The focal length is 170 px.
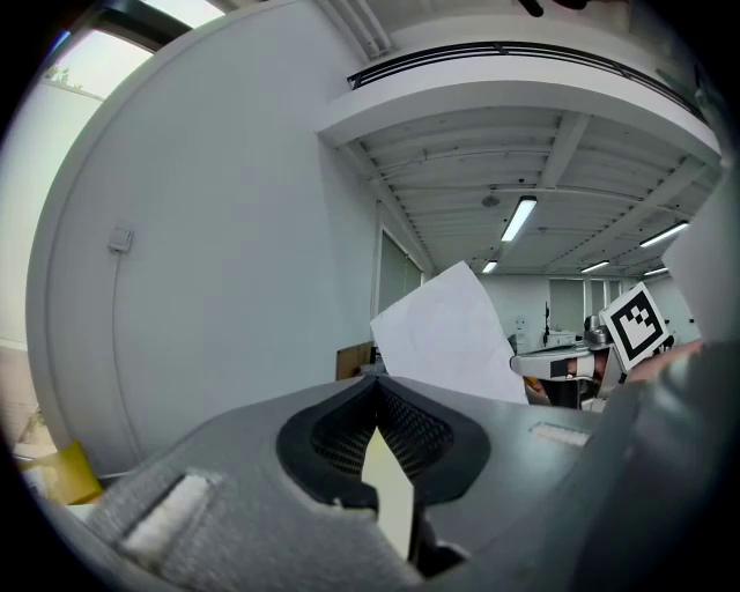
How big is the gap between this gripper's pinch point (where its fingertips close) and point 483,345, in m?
0.153

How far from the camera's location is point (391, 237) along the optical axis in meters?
2.871

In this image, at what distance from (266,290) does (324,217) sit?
2.287 feet

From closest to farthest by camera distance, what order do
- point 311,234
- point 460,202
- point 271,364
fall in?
point 271,364 → point 311,234 → point 460,202

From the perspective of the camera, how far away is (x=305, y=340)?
3.587 feet

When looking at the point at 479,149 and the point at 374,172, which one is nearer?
the point at 479,149

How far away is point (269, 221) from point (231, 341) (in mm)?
643

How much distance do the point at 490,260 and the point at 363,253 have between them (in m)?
3.520

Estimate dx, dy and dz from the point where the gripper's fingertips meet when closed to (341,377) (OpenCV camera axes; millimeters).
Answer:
(-260, 690, 1319)

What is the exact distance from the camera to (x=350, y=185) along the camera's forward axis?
4.946ft

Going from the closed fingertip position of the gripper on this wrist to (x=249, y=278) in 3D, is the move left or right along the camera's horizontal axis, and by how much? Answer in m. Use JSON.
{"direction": "left", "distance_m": 0.599}

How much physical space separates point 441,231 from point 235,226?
331.0 cm

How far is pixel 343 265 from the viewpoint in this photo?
1466mm

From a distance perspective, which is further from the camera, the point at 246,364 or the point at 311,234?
the point at 311,234

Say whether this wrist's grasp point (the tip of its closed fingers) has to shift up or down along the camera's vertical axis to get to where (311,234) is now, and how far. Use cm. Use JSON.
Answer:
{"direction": "up", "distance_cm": 45.3}

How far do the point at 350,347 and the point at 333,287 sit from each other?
60.7 cm

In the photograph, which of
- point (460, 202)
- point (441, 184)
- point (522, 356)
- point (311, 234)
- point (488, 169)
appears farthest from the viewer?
point (460, 202)

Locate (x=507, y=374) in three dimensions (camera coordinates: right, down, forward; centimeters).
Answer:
(17.9, 10.7, 18.2)

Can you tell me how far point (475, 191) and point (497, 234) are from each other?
1512 millimetres

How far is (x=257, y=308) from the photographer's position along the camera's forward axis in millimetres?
793

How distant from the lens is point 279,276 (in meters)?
0.910

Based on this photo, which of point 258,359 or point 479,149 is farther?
point 479,149

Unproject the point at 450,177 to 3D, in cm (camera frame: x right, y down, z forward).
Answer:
(93.5, -135.5, 172.3)

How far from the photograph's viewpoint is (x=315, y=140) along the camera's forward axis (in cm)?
104.2

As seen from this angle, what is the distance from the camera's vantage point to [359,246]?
169.1 cm

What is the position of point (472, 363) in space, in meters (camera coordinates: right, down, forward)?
(0.122, 0.085, 0.184)

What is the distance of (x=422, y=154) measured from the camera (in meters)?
1.468
